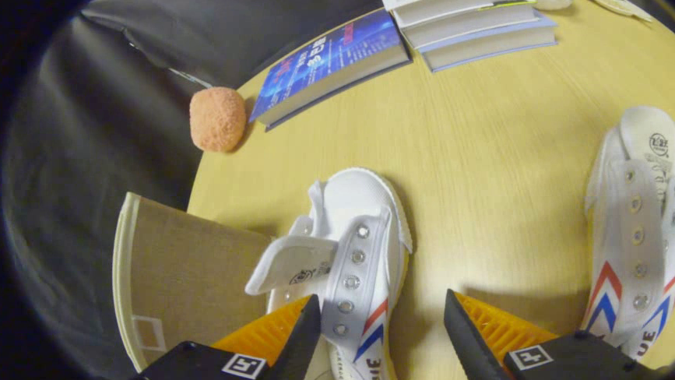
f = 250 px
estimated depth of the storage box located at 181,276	7.4 in
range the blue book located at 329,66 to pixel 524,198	11.9 in
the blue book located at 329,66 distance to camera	12.5 in
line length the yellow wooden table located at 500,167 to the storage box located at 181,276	11.7 in
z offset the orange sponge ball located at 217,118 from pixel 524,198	10.5 in
